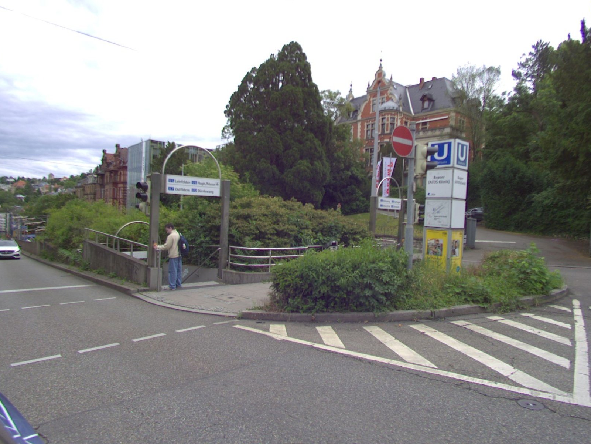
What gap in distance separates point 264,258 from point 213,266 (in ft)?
6.33

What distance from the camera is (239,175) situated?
14687 millimetres

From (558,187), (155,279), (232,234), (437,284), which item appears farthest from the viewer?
(558,187)

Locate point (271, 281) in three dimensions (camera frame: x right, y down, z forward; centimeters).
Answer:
(-74, 174, 1108)

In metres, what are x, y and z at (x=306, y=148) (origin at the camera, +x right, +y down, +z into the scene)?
(1.07, -6.81, 35.36)

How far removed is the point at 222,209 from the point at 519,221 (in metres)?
29.3

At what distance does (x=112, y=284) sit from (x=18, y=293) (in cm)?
234

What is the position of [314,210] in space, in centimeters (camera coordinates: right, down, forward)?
(72, -45, 1452)

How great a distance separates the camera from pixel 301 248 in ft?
39.0

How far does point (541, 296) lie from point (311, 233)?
7116 millimetres

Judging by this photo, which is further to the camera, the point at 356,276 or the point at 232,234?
the point at 232,234

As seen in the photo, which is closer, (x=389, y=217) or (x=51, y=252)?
(x=51, y=252)

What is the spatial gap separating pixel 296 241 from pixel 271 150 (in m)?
23.4

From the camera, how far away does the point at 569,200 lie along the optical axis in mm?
28673

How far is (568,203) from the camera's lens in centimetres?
2854

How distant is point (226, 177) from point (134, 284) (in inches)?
201

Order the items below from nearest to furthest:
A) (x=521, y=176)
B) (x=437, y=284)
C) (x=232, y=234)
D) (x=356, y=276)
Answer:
(x=356, y=276), (x=437, y=284), (x=232, y=234), (x=521, y=176)

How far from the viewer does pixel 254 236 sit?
11.7 metres

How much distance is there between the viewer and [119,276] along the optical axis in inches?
460

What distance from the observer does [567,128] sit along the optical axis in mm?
17846

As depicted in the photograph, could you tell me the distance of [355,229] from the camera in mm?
14259

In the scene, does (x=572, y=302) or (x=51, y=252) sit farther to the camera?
(x=51, y=252)

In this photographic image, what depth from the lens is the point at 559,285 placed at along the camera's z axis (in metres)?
7.55
